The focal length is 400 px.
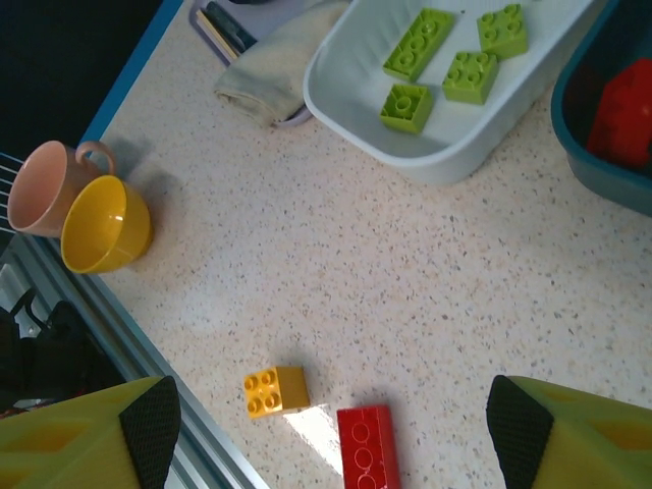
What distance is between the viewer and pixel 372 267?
12.70 inches

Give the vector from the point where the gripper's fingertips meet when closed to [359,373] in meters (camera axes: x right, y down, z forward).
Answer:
(0.023, 0.061, 0.211)

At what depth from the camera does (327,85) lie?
33.8 centimetres

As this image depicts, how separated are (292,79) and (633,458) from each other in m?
0.389

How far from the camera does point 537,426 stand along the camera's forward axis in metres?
0.072

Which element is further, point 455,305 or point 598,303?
point 455,305

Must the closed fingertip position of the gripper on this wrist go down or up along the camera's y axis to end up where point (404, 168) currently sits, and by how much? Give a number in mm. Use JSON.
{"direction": "up", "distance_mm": 88}

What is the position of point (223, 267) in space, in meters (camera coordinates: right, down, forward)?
(-0.104, 0.019, 0.398)

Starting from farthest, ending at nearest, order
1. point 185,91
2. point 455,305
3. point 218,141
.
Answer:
point 185,91, point 218,141, point 455,305

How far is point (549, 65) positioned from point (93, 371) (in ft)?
1.680

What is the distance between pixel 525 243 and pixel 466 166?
0.067 m

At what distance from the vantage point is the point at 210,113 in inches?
18.74

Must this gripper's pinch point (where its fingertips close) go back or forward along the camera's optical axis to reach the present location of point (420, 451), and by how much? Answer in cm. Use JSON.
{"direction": "forward", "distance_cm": 17.6}

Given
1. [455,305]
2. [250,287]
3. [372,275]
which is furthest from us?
[250,287]

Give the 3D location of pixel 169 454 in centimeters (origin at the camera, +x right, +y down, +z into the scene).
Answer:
(-3.5, 4.6, 8.9)

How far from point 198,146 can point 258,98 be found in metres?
0.129

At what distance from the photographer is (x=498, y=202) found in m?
0.289

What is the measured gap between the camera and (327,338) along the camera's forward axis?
32.4 centimetres

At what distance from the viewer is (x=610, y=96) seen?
0.249 m

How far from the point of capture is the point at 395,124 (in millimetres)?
329

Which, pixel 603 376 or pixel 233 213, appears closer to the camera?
pixel 603 376

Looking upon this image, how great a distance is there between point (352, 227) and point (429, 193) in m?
0.069

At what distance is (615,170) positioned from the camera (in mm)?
200

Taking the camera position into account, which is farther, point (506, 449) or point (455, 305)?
point (455, 305)

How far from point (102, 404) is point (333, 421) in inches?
10.03

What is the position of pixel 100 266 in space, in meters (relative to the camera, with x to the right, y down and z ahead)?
(-0.235, 0.018, 0.409)

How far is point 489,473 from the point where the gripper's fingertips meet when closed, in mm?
212
